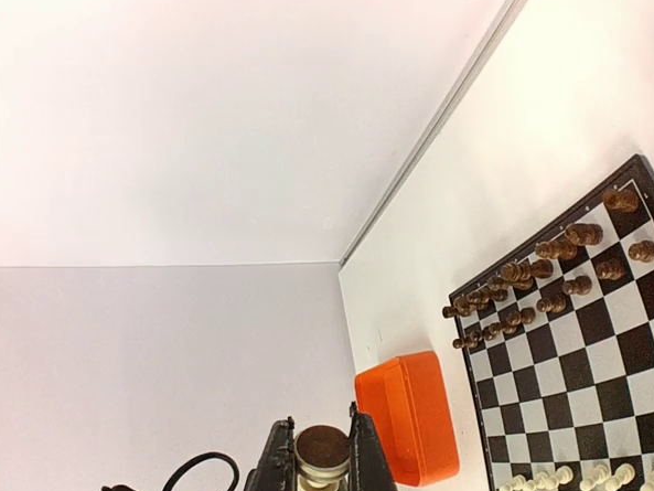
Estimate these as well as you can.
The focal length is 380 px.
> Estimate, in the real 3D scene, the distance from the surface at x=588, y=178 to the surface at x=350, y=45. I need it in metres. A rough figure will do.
Approximately 0.29 m.
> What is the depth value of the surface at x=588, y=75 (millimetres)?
Approximately 246 mm.
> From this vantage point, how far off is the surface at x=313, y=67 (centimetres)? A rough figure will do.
Approximately 41 cm.
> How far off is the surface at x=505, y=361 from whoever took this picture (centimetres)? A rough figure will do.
Approximately 34 cm.
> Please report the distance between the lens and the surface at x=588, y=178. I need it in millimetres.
Approximately 261 mm.
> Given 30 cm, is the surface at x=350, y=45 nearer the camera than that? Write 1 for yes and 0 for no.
0
